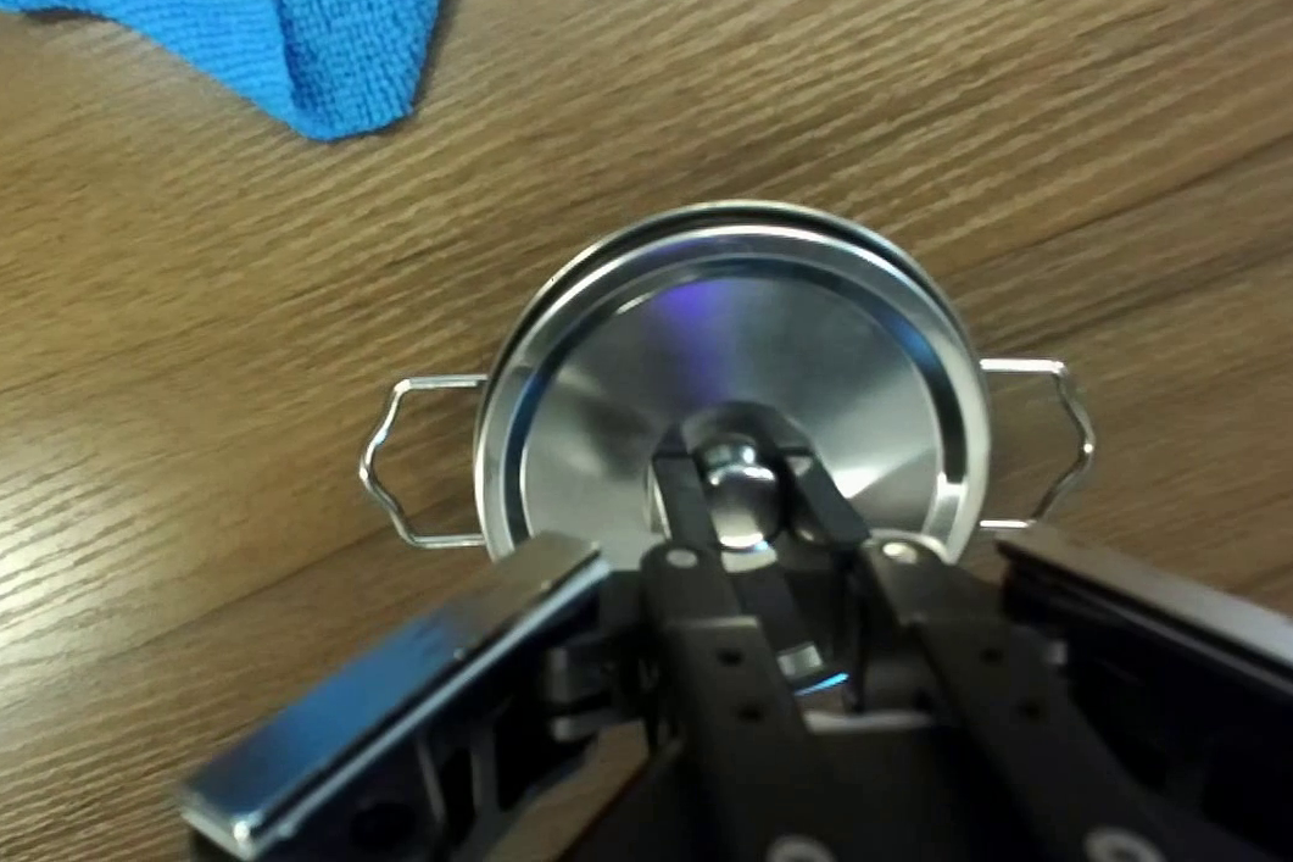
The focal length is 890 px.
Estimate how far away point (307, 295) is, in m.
0.19
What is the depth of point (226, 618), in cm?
20.9
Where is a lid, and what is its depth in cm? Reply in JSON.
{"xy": [742, 302], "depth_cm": 17.0}
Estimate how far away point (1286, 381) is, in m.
0.20
